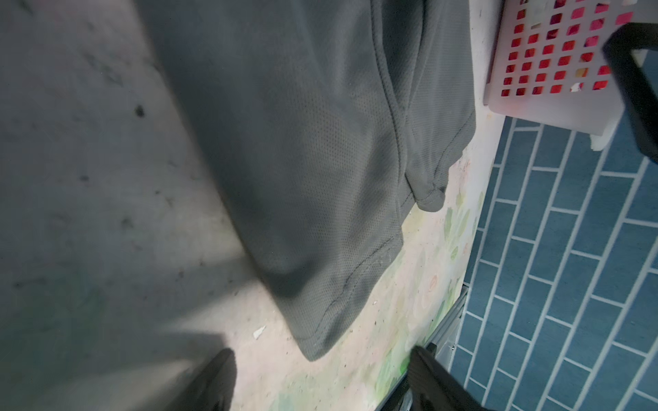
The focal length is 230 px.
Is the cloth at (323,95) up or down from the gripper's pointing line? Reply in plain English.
To aim directly at the cloth at (323,95), the end effector must shift, in its own frame, up.
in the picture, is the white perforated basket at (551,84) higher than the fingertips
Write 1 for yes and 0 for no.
1.
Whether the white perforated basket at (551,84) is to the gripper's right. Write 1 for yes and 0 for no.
1
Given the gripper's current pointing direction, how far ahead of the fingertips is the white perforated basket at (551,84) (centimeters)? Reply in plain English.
Only counting the approach direction, the white perforated basket at (551,84) is forward of the fingertip plane by 19.1 centimeters.
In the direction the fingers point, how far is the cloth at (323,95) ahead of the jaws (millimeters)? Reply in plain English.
Depth-wise, along the approach, the cloth at (323,95) lies in front of the fingers by 40 millimeters.
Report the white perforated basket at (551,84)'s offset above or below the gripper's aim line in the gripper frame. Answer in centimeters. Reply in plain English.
The TCP, moving up or down in gripper coordinates to center on the white perforated basket at (551,84), needs to go 10.1 centimeters up.
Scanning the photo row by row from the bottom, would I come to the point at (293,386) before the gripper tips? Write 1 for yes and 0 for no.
1.
